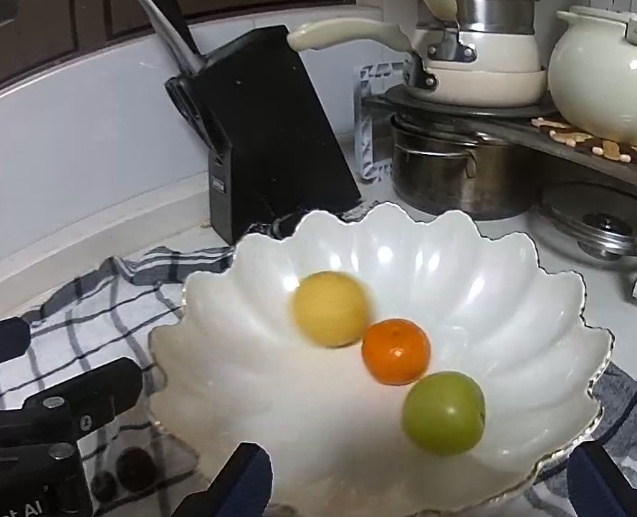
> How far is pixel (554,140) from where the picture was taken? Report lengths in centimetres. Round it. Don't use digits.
thirty-six centimetres
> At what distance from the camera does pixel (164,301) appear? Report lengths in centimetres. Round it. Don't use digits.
forty-three centimetres
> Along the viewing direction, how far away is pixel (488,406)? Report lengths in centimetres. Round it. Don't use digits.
twenty-six centimetres
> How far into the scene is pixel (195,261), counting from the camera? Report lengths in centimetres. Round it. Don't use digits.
forty-six centimetres
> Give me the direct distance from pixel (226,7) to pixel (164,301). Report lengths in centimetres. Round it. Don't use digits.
forty centimetres
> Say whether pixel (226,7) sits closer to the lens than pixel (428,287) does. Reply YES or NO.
NO
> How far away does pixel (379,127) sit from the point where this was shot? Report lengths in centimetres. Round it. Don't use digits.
fifty-eight centimetres
